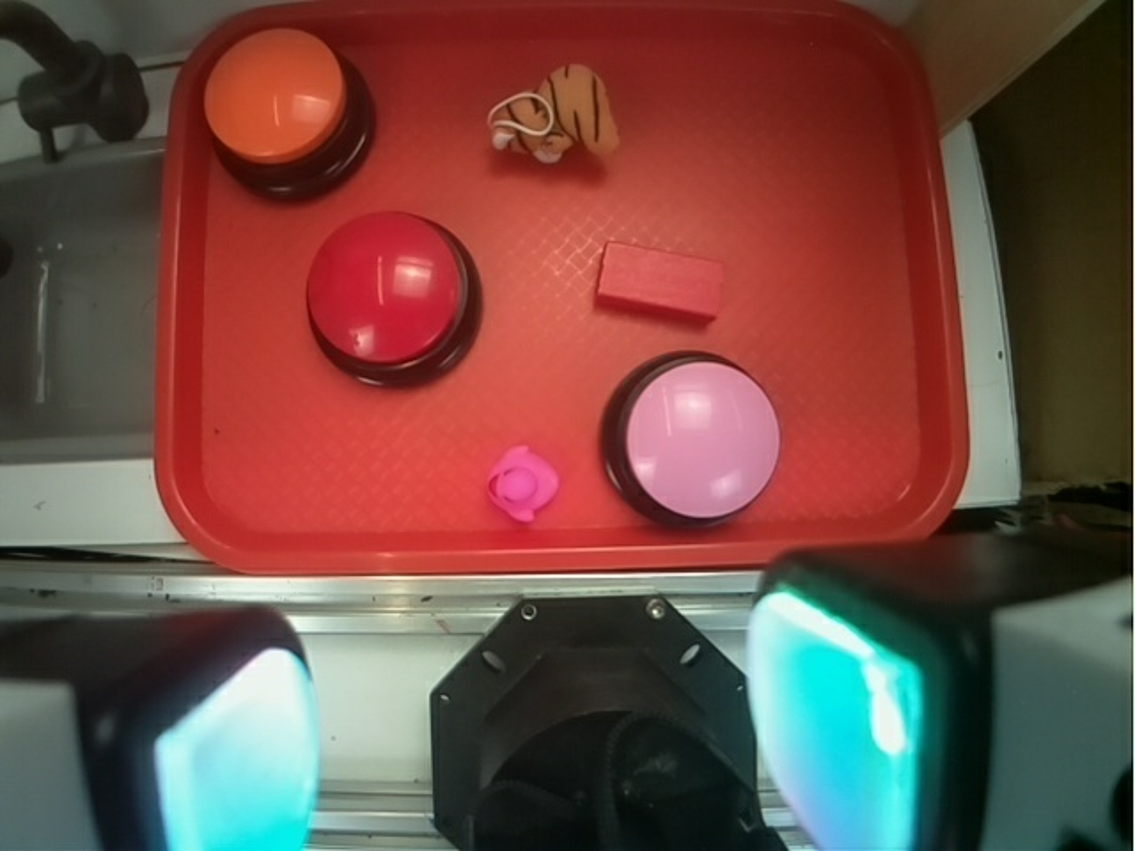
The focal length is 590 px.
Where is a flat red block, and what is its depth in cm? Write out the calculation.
Position in the image: (660, 279)
Endpoints: (600, 272), (721, 294)
Size in pixels = √((721 − 600)² + (294 − 272)²) = 123 px
True size ≈ 6.0 cm
Distance = focal length × true size / size in pixels = 590 × 6.0 / 123 = 28.8 cm
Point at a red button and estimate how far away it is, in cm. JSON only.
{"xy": [391, 295], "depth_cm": 26.3}
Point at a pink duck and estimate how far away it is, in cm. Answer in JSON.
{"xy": [524, 484], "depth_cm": 27.7}
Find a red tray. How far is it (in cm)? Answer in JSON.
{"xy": [816, 109], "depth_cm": 30.2}
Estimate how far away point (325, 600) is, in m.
0.281
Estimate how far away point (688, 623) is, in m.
0.272
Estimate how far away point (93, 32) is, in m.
0.284
